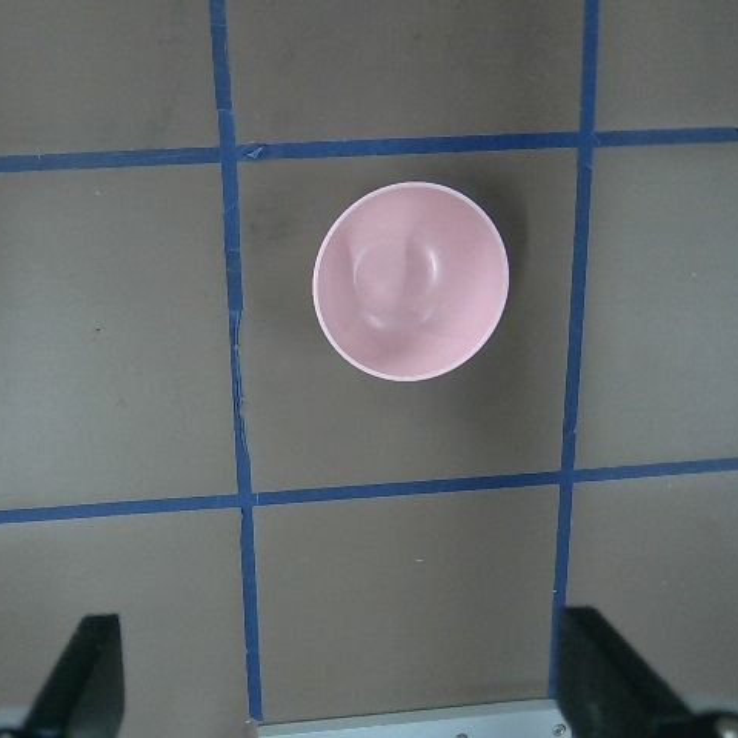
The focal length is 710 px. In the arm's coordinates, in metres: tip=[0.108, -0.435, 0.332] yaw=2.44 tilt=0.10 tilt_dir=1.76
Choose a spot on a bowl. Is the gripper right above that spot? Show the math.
Bowl: pixel (409, 275)
Where the gripper would land: (264, 375)
Gap right in the image ≈ 0.098 m
Gap up in the image ≈ 0.065 m
Image right, in the arm's axes = (cos(yaw), sin(yaw)) = (cos(2.44), sin(2.44)) = (-0.764, 0.645)
Image up, in the arm's axes = (-sin(yaw), cos(yaw)) = (-0.645, -0.764)
Move = gap right × image right + gap up × image up = 0.098 × (-0.764, 0.645) + 0.065 × (-0.645, -0.764) = (-0.117, 0.014) m
Goal = tip + move = (0.108, -0.435) + (-0.117, 0.014) = (-0.009, -0.421) m
Distance to move = √((-0.117)² + 0.014²) = 0.118 m
Lined up (within 0.02 m)? 0.118 ≥ 0.02, so no
